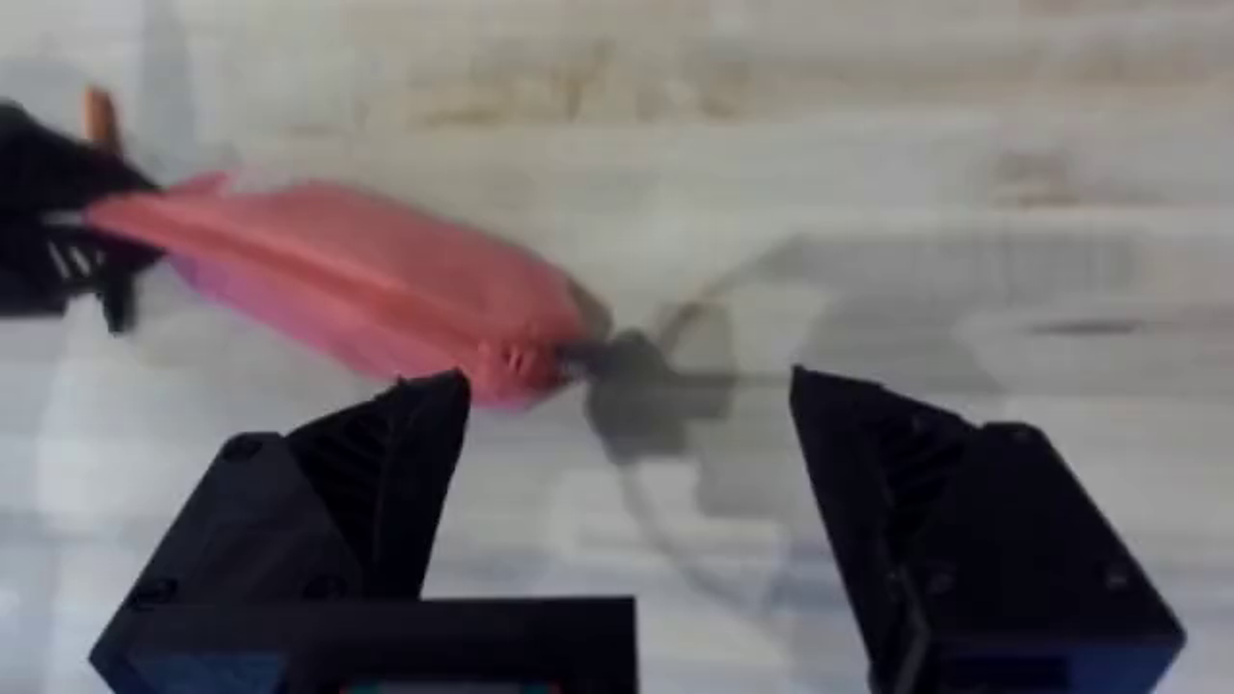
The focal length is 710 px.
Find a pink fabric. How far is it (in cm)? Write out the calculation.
Position in the image: (421, 299)
Edges: (117, 197), (555, 347)
Size in the image = √((555 - 117)² + (347 - 197)²) = 463 px
True size ≈ 19.9 cm
Distance from the camera = focal length · true size / size in the image = 710 · 19.9 / 463 = 30.5 cm
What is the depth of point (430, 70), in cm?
37.8
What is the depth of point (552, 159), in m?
0.368
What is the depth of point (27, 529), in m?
0.426
